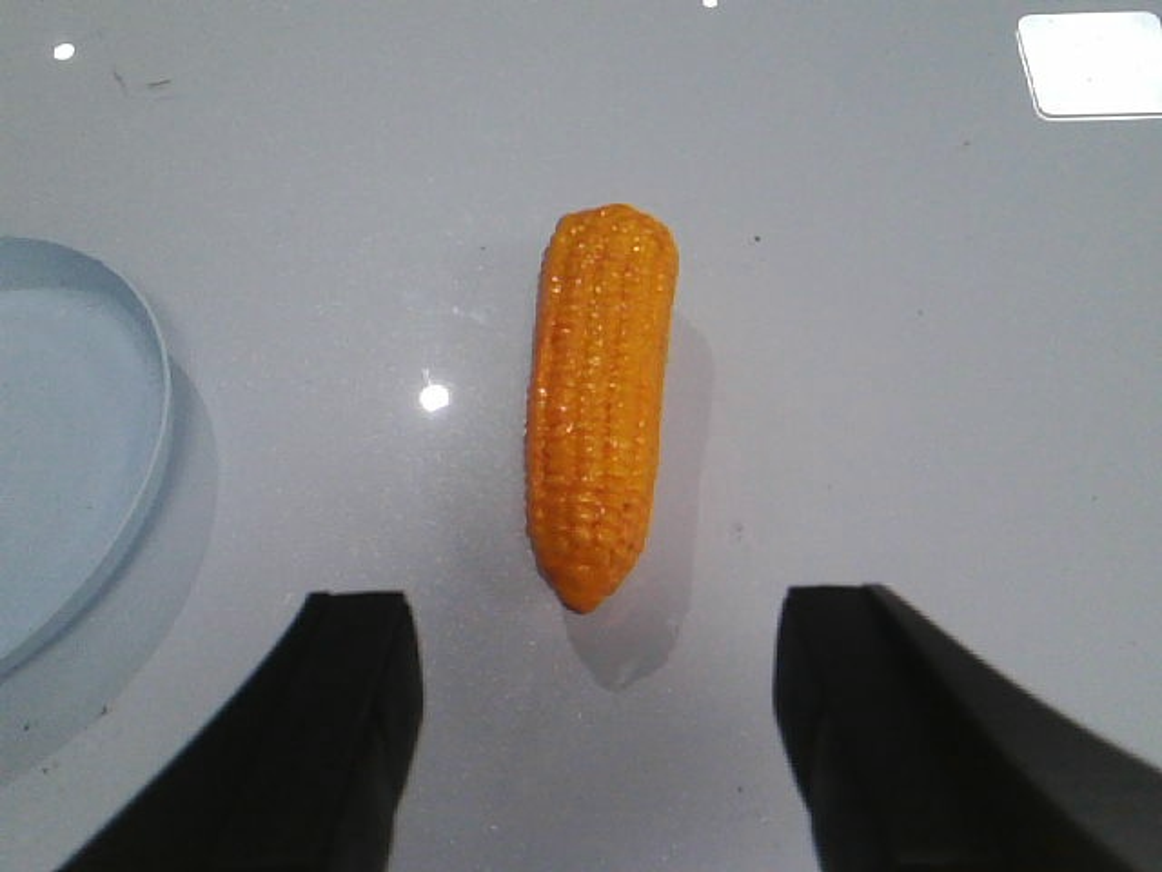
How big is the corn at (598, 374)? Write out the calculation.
True size ≈ 13.4 cm
Opposite edges: (575, 613), (615, 204)
Size in the image = √((615 - 575)² + (613 - 204)²) = 411 px
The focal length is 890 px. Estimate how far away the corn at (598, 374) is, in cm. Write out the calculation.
Depth = focal length × true size / size in the image = 890 × 13.4 / 411 = 29.0 cm
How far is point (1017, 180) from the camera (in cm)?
34.5
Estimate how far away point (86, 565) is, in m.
0.294
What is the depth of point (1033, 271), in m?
0.325
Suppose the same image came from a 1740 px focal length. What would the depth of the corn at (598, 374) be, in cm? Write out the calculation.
Depth = focal length × true size / size in the image = 1740 × 13.4 / 411 = 56.7 cm
